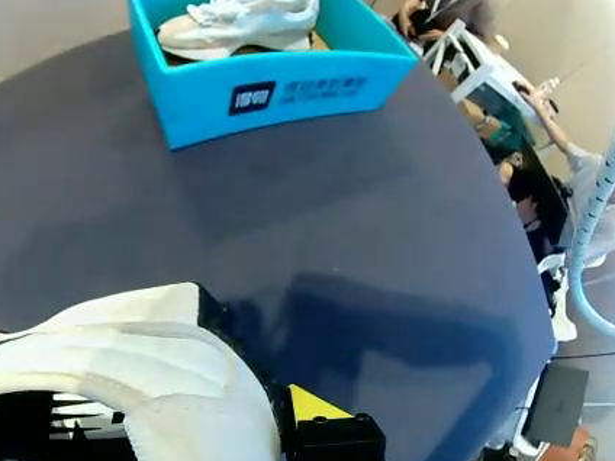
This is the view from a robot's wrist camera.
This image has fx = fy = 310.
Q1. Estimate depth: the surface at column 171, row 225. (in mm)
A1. It's roughly 336mm from the lens.

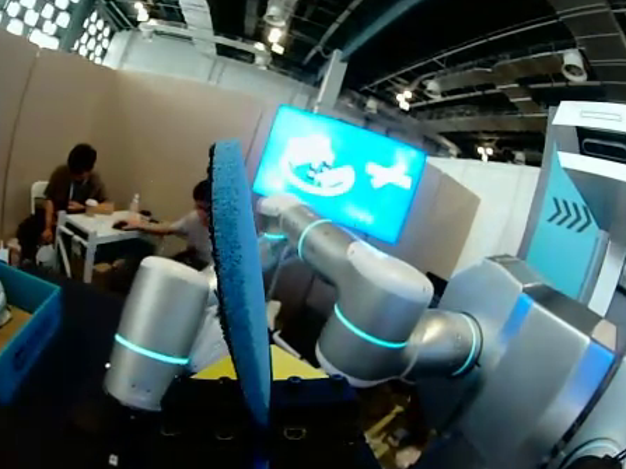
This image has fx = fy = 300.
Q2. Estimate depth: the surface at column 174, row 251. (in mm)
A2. It's roughly 2117mm from the lens.

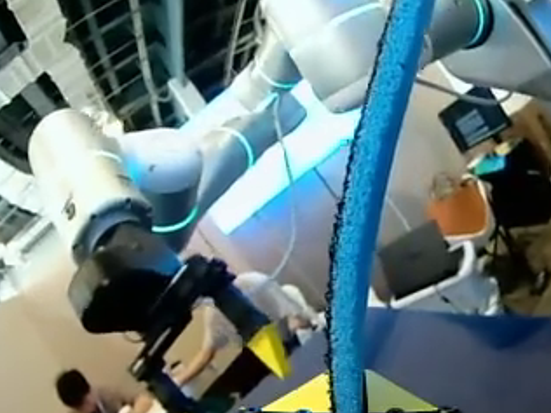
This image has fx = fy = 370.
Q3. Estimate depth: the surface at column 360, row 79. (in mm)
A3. It's roughly 349mm from the lens.

